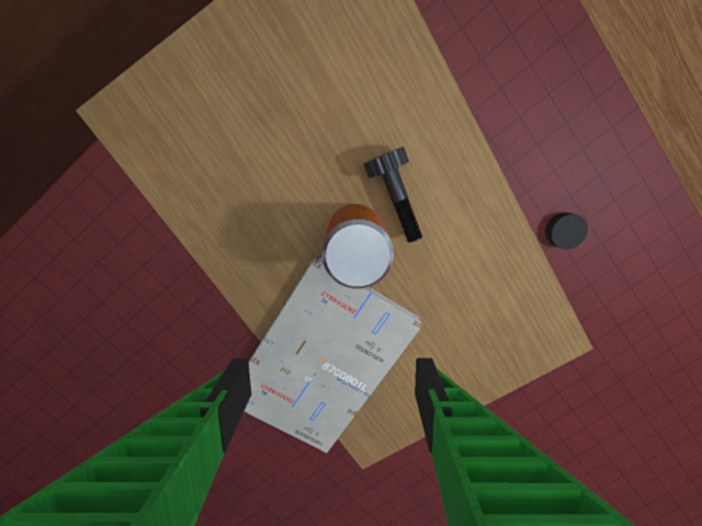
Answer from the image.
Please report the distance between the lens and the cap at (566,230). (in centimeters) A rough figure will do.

44

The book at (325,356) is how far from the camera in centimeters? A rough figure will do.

48

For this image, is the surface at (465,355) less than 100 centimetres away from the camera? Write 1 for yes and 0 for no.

1

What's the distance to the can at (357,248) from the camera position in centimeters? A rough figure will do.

33

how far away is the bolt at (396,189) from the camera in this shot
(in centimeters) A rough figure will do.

41

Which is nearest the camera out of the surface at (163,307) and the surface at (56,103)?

surface at (163,307)

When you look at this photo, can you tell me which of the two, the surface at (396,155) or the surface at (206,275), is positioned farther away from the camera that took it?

surface at (206,275)

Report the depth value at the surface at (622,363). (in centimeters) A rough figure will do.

51

